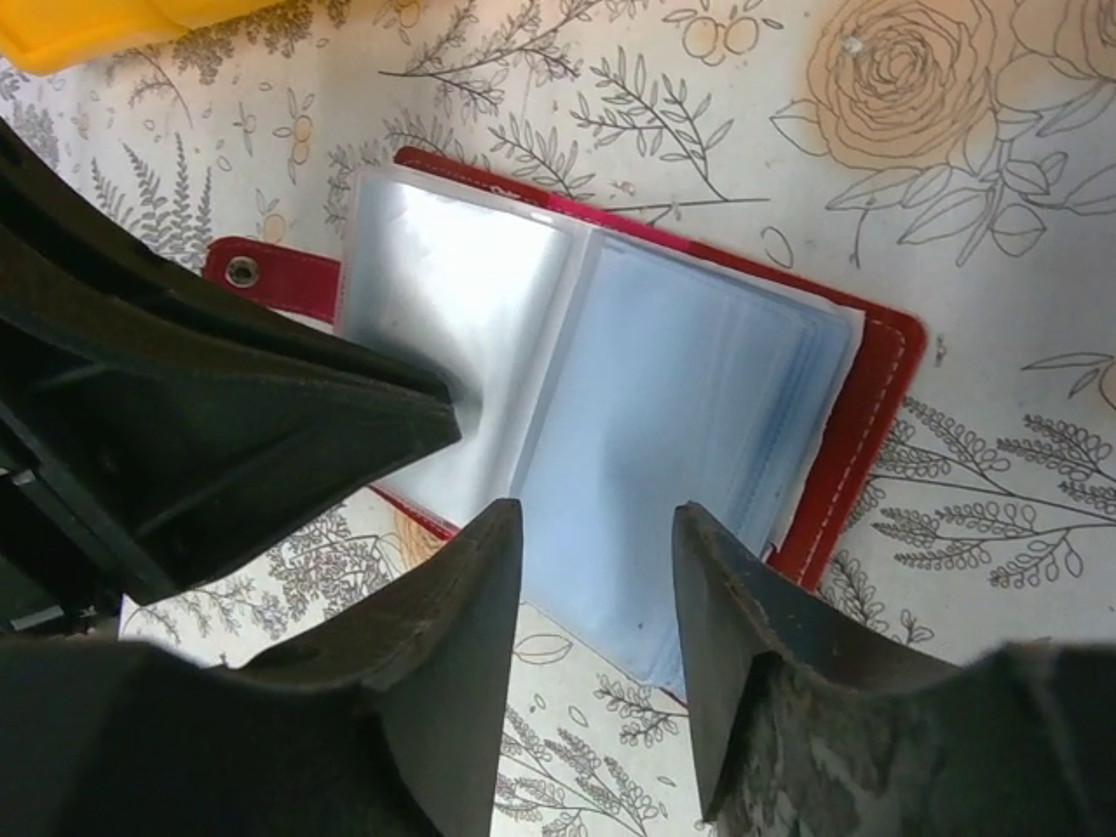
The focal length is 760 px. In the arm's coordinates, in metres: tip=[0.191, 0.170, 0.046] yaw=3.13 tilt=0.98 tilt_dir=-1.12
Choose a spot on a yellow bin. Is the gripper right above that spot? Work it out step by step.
Yellow bin: pixel (82, 39)
Going straight down, the gripper lands at: (693, 496)
Gap right in the picture ≈ -0.232 m
Gap up in the picture ≈ 0.158 m
Picture right, in the arm's axes = (cos(yaw), sin(yaw)) = (cos(3.13), sin(3.13)) = (-1.000, 0.012)
Picture up, in the arm's axes = (-sin(yaw), cos(yaw)) = (-0.012, -1.000)
Move = gap right * picture right + gap up * picture up = -0.232 * (-1.000, 0.012) + 0.158 * (-0.012, -1.000) = (0.230, -0.161) m
Goal = tip + move = (0.191, 0.170) + (0.230, -0.161) = (0.421, 0.009) m
Distance to move = sqrt(0.230^2 + (-0.161)^2) = 0.281 m
Lined up (within 0.02 m)? 0.281 >= 0.02, so no
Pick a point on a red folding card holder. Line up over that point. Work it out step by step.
Red folding card holder: pixel (286, 279)
Going straight down, the gripper lands at: (693, 496)
Gap right in the picture ≈ -0.123 m
Gap up in the picture ≈ 0.061 m
Picture right, in the arm's axes = (cos(yaw), sin(yaw)) = (cos(3.13), sin(3.13)) = (-1.000, 0.012)
Picture up, in the arm's axes = (-sin(yaw), cos(yaw)) = (-0.012, -1.000)
Move = gap right * picture right + gap up * picture up = -0.123 * (-1.000, 0.012) + 0.061 * (-0.012, -1.000) = (0.122, -0.062) m
Goal = tip + move = (0.191, 0.170) + (0.122, -0.062) = (0.313, 0.108) m
Distance to move = sqrt(0.122^2 + (-0.062)^2) = 0.137 m
Lined up before the move (within 0.02 m)? 0.137 >= 0.02, so no
